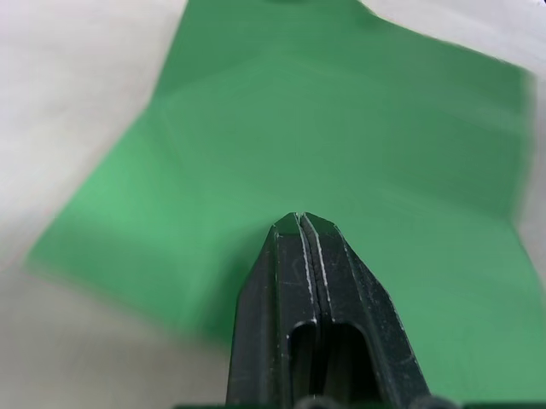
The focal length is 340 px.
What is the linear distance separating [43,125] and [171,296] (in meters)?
0.07

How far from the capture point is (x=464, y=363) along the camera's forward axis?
8.8cm

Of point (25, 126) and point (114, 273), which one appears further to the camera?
point (25, 126)

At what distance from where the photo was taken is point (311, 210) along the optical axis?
4.16 inches

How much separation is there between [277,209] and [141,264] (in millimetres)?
42

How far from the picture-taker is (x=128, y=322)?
79 mm

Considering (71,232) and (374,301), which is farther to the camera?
(71,232)

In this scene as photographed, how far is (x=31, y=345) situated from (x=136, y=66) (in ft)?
0.33

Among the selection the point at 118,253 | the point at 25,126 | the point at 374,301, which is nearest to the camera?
the point at 374,301

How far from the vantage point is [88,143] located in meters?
0.11

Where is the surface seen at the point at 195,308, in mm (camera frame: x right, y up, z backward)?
(-19, -26, -82)

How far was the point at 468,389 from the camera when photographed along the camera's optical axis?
0.09 metres

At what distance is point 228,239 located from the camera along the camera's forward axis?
0.10m

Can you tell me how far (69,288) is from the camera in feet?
0.27

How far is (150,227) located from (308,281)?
0.158 ft

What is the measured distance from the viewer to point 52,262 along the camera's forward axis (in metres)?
0.09

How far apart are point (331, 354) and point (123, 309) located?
50 mm

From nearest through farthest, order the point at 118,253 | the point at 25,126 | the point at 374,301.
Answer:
the point at 374,301 < the point at 118,253 < the point at 25,126

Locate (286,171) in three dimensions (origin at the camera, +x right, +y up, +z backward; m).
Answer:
(0.005, 0.010, -0.111)

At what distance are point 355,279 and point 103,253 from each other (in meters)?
0.06

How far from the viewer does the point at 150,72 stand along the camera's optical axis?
12.9cm

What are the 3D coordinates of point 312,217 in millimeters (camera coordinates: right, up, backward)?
(10, -4, -86)

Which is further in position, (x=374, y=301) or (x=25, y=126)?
(x=25, y=126)
